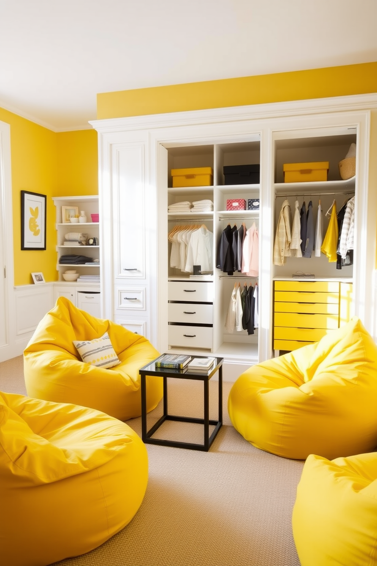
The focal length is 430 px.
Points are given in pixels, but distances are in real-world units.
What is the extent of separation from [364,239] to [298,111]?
51.4 inches

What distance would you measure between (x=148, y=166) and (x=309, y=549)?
3608 millimetres

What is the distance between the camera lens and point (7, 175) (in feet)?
15.9

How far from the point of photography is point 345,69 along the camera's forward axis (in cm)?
382

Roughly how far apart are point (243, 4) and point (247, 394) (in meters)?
2.61

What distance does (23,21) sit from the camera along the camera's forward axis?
309cm

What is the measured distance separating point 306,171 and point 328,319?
1.51 m

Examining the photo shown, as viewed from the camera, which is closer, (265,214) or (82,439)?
(82,439)

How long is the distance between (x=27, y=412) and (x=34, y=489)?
27.4 inches

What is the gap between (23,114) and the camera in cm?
512

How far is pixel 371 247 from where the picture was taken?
3.81 metres

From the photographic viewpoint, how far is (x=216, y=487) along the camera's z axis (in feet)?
7.57

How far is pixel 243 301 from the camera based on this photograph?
465 cm

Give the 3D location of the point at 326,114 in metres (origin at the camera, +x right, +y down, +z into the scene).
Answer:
(1.25, -1.52, 3.85)

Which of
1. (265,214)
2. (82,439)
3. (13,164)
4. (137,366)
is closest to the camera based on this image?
(82,439)

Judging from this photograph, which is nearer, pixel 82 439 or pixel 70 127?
pixel 82 439

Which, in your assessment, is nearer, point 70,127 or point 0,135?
point 0,135

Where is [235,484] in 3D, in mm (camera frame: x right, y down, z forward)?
(254, 1098, 2326)

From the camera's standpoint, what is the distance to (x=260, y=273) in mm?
4176

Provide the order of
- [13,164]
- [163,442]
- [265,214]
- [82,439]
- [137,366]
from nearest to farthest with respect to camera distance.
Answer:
[82,439], [163,442], [137,366], [265,214], [13,164]

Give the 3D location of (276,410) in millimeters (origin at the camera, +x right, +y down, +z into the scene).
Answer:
(528, 768, 2564)

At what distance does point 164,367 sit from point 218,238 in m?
2.24

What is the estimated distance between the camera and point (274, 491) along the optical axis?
225 cm
